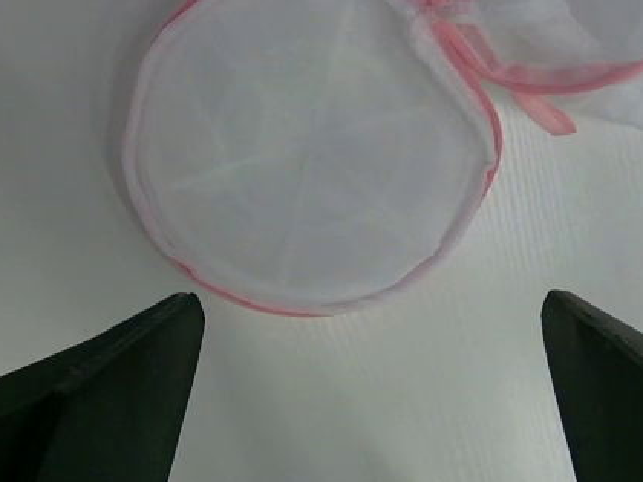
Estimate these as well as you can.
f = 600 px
Follow the gripper's pointing line: does it get within 29 mm of the laundry bag seen at x=313, y=147? Return a boolean. Answer: False
